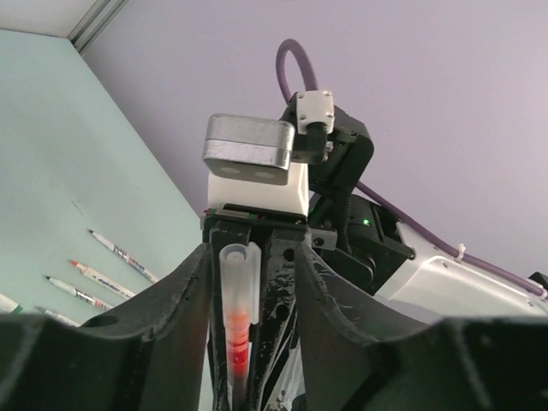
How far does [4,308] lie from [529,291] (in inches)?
20.35

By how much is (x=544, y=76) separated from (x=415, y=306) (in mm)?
495

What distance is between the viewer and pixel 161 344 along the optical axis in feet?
0.215

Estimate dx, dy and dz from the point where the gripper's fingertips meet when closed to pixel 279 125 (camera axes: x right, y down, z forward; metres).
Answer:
(0.011, -0.055, 0.022)

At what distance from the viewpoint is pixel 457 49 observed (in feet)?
2.000

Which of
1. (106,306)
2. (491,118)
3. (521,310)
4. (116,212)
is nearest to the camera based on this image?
(521,310)

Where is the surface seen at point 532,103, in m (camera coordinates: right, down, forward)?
(0.418, -0.166, 0.608)

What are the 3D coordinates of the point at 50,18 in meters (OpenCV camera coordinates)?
(-0.398, -0.334, 0.636)

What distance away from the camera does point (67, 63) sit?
65.7 cm

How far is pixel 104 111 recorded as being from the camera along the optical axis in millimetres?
675

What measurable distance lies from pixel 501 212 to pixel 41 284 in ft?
2.380

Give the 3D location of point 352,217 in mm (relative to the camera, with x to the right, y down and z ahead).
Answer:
(64, 10, 308)

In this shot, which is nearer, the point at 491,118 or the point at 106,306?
the point at 106,306

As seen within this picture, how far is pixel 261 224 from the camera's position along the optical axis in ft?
0.669

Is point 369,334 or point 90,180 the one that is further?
point 90,180

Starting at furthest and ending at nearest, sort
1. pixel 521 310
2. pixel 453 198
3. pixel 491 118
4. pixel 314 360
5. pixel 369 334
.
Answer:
pixel 453 198 > pixel 491 118 > pixel 521 310 > pixel 314 360 > pixel 369 334

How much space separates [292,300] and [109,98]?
664mm

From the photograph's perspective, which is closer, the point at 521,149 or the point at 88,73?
the point at 521,149

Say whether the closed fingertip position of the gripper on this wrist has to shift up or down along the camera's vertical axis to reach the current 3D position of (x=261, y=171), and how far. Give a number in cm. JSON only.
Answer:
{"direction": "up", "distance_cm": 3.5}

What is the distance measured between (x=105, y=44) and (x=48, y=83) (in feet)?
0.652

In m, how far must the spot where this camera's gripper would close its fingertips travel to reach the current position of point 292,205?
0.065

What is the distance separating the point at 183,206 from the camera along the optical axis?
2.383 feet

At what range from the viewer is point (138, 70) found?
2.428 feet

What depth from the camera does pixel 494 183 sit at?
65.7 cm

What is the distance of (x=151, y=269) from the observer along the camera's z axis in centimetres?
56.9

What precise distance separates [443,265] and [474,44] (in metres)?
0.458

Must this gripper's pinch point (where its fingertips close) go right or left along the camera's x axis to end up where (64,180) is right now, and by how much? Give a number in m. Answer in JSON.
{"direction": "left", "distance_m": 0.294}
